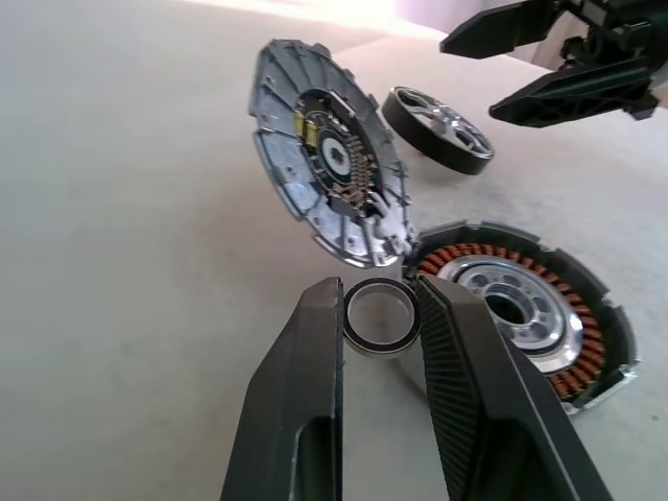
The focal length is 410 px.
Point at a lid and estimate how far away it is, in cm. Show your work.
Position in the image: (324, 143)
Opposite edges: (280, 40), (376, 266)
Apparent size = √((376 − 280)² + (266 − 40)²) = 246 px
Real size ≈ 8.7 cm
Depth = focal length × real size ÷ apparent size = 410 × 8.7 ÷ 246 = 14.5 cm
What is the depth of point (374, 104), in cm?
19.2
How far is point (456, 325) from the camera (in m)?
0.073
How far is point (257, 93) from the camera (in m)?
0.122
